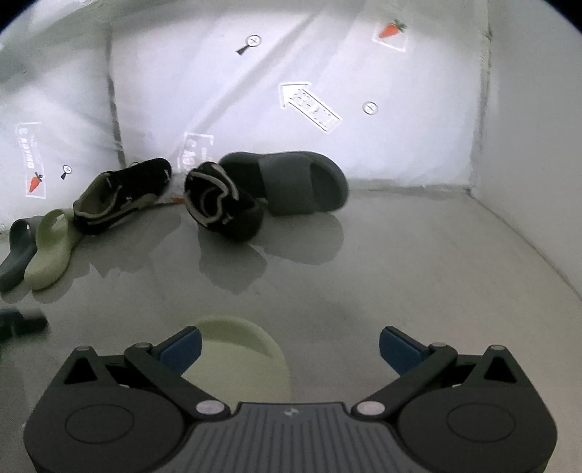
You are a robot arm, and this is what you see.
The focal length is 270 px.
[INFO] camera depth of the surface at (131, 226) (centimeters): 47
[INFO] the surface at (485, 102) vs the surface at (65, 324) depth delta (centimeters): 20
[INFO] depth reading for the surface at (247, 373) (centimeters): 24
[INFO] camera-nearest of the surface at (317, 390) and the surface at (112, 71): surface at (317, 390)
